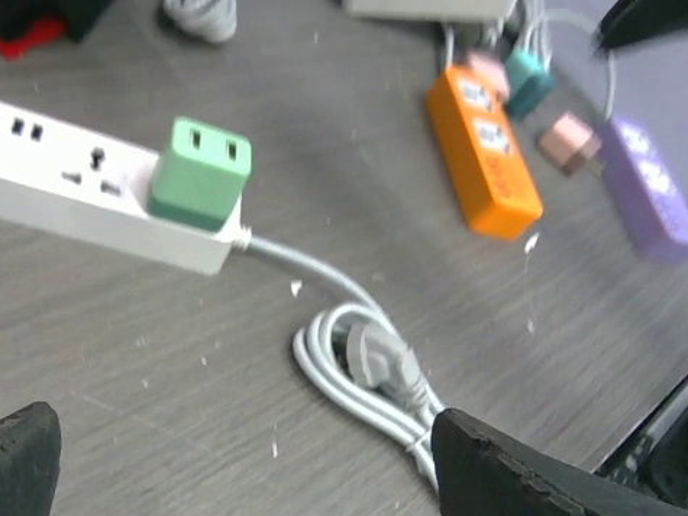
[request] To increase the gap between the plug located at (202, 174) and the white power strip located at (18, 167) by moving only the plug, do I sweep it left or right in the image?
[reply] Right
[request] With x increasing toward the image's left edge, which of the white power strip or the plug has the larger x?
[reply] The white power strip
